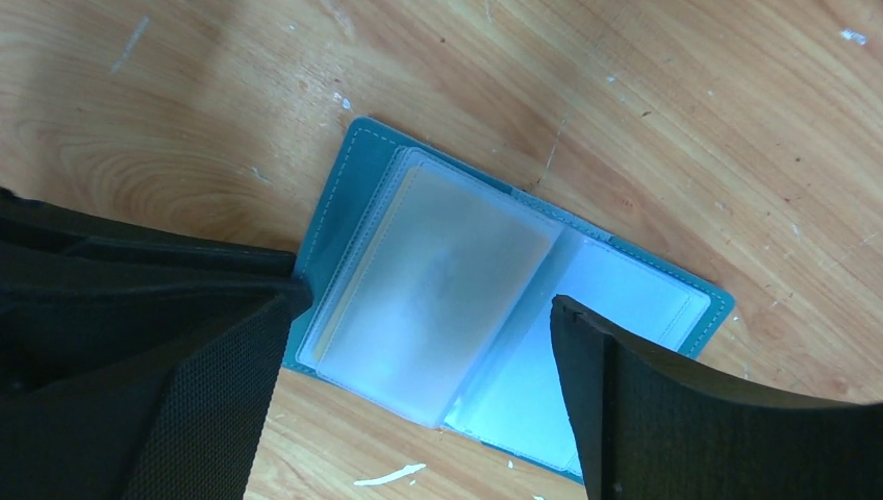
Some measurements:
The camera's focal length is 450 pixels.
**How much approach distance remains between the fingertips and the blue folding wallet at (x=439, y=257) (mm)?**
Approximately 18mm.

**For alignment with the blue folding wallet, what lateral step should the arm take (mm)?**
Right 7mm.

